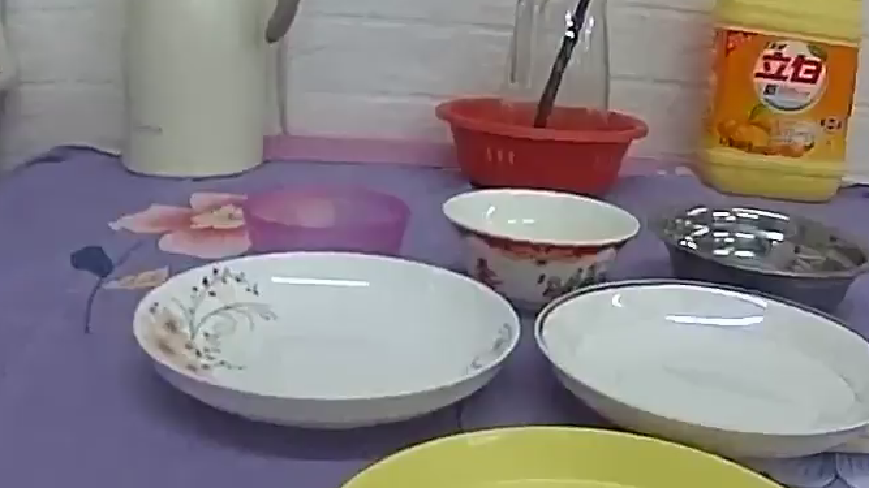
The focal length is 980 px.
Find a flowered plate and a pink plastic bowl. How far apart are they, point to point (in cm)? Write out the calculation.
Flowered plate: pixel (309, 335), depth ≈ 48.6 cm
Pink plastic bowl: pixel (315, 217), depth ≈ 55.7 cm
Offset in the image plane ≈ 6.6 cm
Depth offset = 55.7 - 48.6 = 7.1 cm
Distance = √(offset in the image plane² + depth offset²) = √(6.6² + 7.1²) = 9.7 cm
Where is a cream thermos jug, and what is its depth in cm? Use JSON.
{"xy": [207, 17], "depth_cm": 76.7}
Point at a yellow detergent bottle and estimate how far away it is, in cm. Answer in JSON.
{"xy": [786, 47], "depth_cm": 85.7}
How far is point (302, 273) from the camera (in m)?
0.52
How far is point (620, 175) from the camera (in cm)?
92.2
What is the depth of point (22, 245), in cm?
59.1
